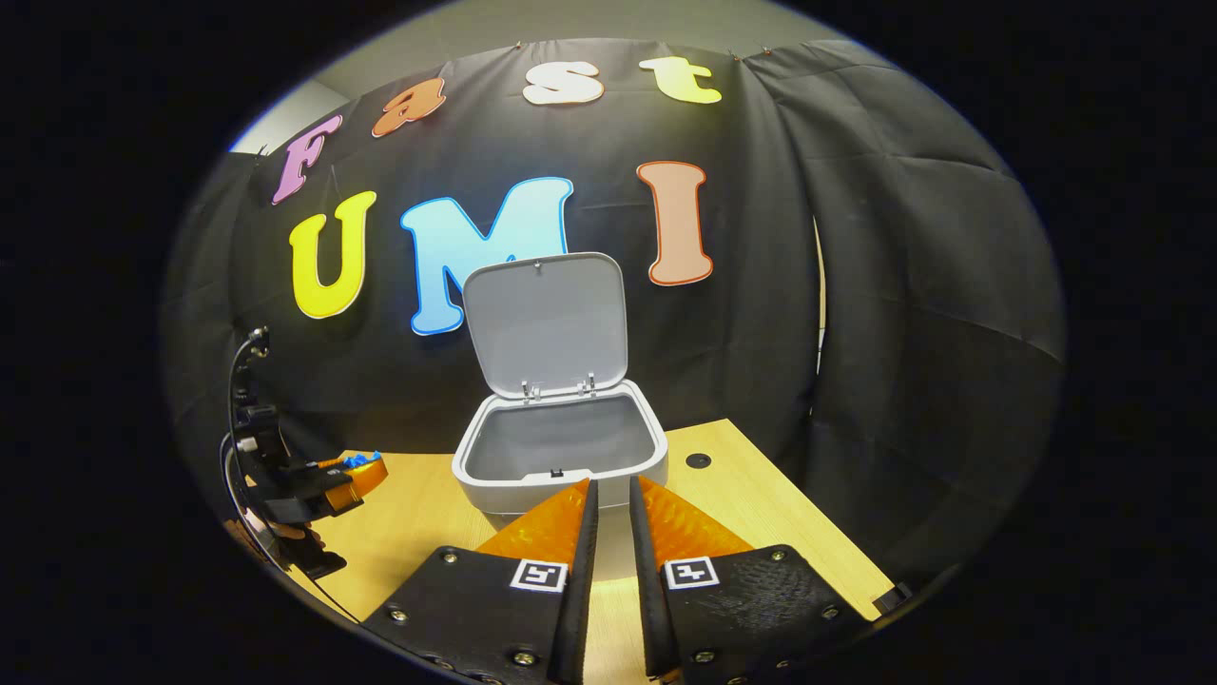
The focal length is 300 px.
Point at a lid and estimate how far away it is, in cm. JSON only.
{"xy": [543, 301], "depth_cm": 34.0}
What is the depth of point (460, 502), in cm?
48.3
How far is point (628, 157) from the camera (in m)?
0.49
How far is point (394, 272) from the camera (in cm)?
47.7
